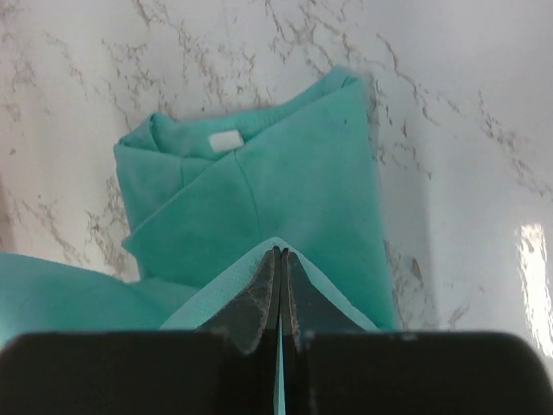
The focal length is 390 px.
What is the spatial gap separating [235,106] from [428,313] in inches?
8.06

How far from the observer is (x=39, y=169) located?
413 mm

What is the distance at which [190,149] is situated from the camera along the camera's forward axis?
1.049 ft

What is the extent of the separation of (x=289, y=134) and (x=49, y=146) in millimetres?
273

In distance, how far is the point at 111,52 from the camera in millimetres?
348

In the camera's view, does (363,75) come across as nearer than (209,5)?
Yes

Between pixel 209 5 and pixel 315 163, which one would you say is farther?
pixel 209 5

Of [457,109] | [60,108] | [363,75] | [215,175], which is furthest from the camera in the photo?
[60,108]

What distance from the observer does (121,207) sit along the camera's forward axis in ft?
1.203

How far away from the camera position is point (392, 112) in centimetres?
24.9

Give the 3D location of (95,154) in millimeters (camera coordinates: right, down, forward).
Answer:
(-173, -51, 372)

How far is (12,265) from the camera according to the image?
0.211m

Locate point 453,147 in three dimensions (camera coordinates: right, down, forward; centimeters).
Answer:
(11.0, -3.7, 23.6)

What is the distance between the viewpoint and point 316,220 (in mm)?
274

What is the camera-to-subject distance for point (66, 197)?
399 millimetres

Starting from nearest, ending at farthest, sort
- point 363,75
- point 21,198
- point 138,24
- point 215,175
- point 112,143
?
point 363,75 → point 215,175 → point 138,24 → point 112,143 → point 21,198

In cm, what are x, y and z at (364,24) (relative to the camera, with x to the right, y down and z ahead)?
(5.8, -12.0, 25.0)

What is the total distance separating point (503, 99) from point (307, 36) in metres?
0.133

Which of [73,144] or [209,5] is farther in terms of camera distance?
[73,144]

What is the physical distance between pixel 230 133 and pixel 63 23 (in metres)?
0.215

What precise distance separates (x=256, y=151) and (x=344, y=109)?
7.4 cm

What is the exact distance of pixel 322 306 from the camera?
9.1cm

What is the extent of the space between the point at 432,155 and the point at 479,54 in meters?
0.064
